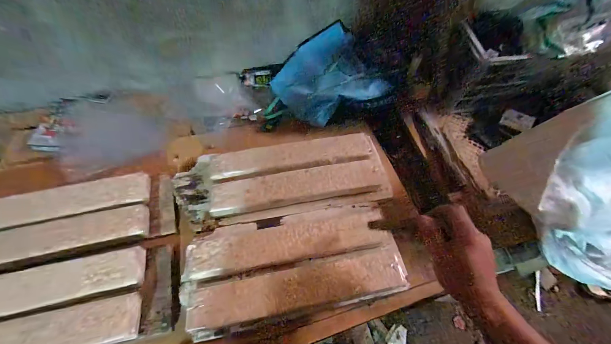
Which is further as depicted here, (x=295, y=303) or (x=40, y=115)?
(x=40, y=115)

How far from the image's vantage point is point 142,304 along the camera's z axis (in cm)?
46.6

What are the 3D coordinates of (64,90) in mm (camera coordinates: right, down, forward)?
(-623, -211, 695)

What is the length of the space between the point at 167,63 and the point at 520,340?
2.852 feet

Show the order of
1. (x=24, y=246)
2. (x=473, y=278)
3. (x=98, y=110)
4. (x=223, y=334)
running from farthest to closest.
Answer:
1. (x=98, y=110)
2. (x=24, y=246)
3. (x=223, y=334)
4. (x=473, y=278)

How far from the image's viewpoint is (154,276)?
500mm

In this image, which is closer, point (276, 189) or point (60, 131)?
point (276, 189)

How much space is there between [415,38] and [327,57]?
0.742ft

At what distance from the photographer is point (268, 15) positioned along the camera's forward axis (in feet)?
2.375

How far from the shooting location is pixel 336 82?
0.718 meters

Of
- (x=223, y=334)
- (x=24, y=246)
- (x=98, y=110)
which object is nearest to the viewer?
(x=223, y=334)

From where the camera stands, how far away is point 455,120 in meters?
0.738

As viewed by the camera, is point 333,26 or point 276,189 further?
point 333,26

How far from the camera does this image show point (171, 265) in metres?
0.525

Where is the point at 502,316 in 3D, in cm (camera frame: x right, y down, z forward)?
(23.8, 17.4, 32.5)

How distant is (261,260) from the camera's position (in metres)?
0.491

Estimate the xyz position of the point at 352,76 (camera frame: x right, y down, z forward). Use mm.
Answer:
(126, -258, 727)

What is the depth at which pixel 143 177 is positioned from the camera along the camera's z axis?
24.26 inches

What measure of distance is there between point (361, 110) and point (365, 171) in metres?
0.202

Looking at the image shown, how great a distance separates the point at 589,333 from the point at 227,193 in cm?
182.5

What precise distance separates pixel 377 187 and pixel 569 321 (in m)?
1.493

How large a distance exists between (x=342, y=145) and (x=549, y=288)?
1.538 m

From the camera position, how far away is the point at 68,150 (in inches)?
27.60
